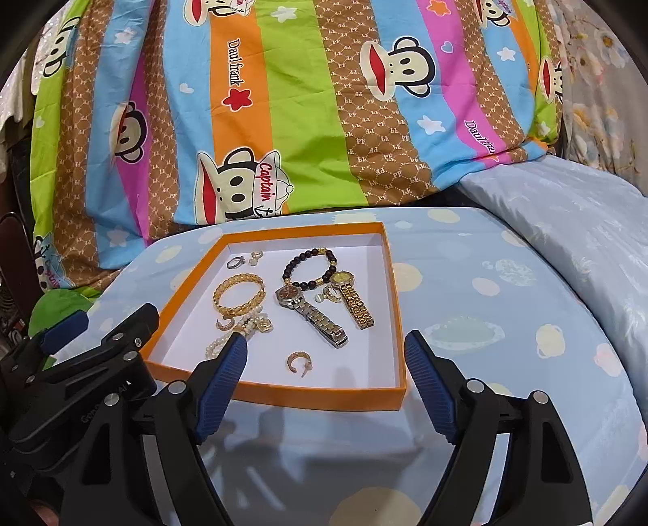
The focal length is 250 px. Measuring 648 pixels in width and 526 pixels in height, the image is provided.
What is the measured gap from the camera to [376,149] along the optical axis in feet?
1.497

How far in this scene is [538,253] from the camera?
23.8 centimetres

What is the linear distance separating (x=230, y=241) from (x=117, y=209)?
0.434m

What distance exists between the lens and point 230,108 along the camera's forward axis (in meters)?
0.435

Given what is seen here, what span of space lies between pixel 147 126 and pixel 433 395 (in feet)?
2.613

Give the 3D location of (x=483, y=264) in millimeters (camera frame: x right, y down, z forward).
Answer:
(176, -9, 240)

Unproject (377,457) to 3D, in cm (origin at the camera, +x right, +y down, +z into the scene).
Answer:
(3.0, 10.7, 11.4)

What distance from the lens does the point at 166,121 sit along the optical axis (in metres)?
0.447

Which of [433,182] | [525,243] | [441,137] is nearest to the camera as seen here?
[525,243]

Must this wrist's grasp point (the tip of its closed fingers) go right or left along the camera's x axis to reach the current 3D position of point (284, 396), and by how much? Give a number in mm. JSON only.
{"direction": "left", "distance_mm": 26}

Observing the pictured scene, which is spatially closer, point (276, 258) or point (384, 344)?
point (384, 344)

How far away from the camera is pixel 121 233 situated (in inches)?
19.09

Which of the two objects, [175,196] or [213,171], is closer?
[213,171]

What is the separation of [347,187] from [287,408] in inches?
16.60

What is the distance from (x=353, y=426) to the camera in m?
0.133

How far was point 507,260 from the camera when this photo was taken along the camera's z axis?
0.238 m

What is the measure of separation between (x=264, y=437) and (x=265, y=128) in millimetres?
529

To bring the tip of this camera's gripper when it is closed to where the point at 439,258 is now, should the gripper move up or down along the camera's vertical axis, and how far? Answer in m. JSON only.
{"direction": "up", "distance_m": 0.052}

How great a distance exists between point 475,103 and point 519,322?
2.008 feet

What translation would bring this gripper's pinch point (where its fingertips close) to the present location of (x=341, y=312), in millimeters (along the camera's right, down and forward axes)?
(13, -2, 88)

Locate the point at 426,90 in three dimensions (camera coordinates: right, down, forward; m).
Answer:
(0.242, -0.436, 0.449)

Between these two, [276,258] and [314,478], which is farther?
[276,258]

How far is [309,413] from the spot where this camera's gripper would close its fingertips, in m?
0.058

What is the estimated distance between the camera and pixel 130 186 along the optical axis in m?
0.485

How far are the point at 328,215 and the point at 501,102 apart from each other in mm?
617

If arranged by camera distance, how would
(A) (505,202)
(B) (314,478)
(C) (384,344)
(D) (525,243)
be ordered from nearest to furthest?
(B) (314,478) → (C) (384,344) → (D) (525,243) → (A) (505,202)

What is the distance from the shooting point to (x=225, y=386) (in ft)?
0.267
